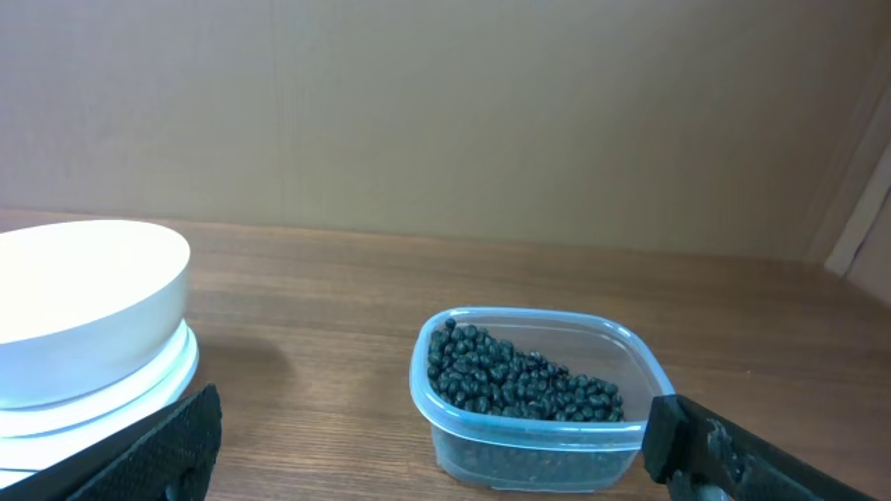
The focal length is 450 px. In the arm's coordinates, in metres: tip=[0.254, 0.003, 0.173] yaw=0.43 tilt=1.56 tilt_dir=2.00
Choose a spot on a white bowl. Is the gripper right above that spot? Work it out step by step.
White bowl: pixel (93, 273)
Where the gripper would land: below the image
Offset right in the image ≈ -0.277 m
Offset up in the image ≈ 0.249 m
Image right, in the arm's axes = (cos(yaw), sin(yaw)) = (cos(0.43), sin(0.43)) = (0.909, 0.417)
Image up, in the arm's axes = (-sin(yaw), cos(yaw)) = (-0.417, 0.909)
Move = offset right · image right + offset up · image up = -0.277 · (0.909, 0.417) + 0.249 · (-0.417, 0.909) = (-0.356, 0.111) m
Goal = tip + move = (0.254, 0.003) + (-0.356, 0.111) = (-0.102, 0.114) m
Length of the move = √((-0.356)² + 0.111²) = 0.373 m
Lined up (within 0.02 m)? 0.373 ≥ 0.02, so no
